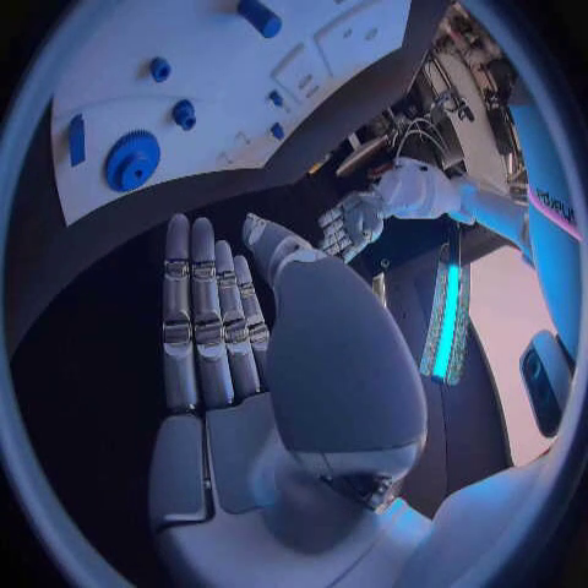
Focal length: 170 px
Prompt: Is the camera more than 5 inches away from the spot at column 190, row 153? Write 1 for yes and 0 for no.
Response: 1

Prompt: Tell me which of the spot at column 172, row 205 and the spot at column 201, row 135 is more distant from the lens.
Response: It's the spot at column 172, row 205.

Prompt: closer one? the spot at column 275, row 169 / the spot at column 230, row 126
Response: The spot at column 230, row 126 is closer.

